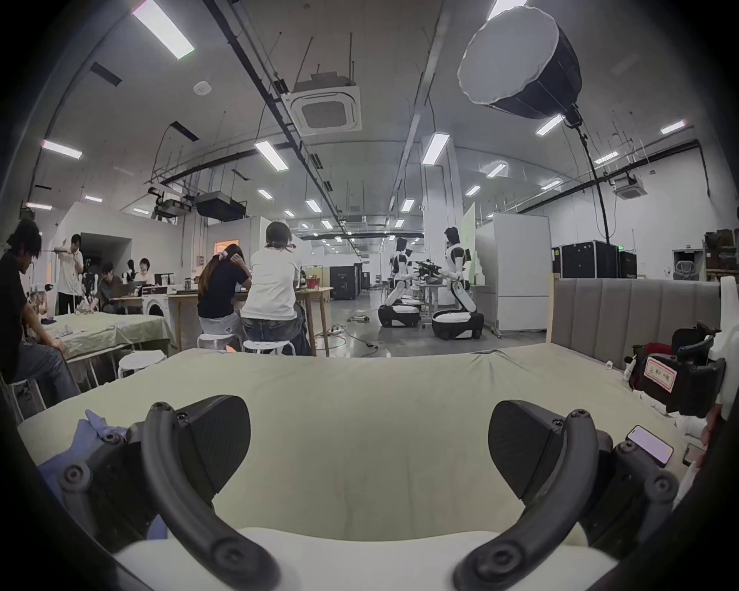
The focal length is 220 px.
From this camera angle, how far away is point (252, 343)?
1214 millimetres

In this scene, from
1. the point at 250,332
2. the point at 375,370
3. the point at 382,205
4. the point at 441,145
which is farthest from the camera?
the point at 382,205

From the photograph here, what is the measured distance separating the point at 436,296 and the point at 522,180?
6305 millimetres

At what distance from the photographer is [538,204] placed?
5913mm

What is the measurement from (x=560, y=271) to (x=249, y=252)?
8.12 meters

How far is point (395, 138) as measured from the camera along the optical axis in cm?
518.6

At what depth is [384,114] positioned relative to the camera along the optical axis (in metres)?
4.12

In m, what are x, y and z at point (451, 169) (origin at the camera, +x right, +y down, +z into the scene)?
(2.310, -3.582, 5.287)

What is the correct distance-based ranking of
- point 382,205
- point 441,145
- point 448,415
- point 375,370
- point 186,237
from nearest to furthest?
point 448,415, point 375,370, point 441,145, point 186,237, point 382,205

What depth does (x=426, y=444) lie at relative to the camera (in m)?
0.38

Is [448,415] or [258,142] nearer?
[448,415]

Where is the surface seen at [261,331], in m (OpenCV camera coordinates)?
(-0.664, 0.220, 1.225)

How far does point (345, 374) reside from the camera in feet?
2.52

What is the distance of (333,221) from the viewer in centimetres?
806.3

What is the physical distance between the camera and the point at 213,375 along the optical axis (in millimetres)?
659

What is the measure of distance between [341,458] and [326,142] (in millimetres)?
7107

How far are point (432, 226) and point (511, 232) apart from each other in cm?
317.4

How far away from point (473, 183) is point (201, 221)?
954.5 cm

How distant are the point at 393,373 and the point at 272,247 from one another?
114.9 centimetres

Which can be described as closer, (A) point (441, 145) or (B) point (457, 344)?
(B) point (457, 344)

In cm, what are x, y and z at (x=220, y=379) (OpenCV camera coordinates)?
(-53.7, 30.2, 63.2)

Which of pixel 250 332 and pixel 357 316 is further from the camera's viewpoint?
pixel 357 316

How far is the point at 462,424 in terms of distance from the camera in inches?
16.92
